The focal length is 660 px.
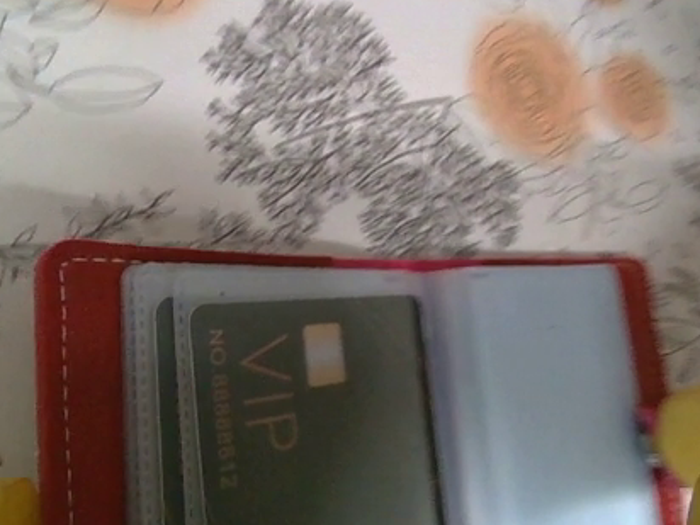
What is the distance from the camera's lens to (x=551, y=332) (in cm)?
16.0

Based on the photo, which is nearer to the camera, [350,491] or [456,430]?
[350,491]

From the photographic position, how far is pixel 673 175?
20.3 centimetres

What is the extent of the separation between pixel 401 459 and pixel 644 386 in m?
0.079

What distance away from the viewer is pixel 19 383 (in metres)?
0.115

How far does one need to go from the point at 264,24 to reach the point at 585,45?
101mm

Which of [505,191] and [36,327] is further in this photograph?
[505,191]

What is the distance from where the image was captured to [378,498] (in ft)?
0.414

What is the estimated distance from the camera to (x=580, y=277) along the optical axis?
16.8 centimetres

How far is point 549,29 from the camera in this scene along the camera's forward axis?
189mm

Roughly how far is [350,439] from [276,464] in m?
0.017

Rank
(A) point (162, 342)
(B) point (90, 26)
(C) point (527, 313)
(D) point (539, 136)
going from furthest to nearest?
(D) point (539, 136)
(C) point (527, 313)
(B) point (90, 26)
(A) point (162, 342)

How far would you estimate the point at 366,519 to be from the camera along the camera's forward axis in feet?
0.406

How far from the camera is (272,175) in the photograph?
142 mm

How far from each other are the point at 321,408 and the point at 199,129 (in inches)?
2.44

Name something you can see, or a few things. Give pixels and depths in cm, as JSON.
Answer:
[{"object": "black VIP credit card", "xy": [321, 498], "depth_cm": 11.8}, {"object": "holder", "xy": [84, 447], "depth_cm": 10.6}]

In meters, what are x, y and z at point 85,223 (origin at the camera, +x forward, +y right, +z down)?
(0.124, -0.049, -0.007)

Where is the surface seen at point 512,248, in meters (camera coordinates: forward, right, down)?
(0.169, 0.042, -0.003)
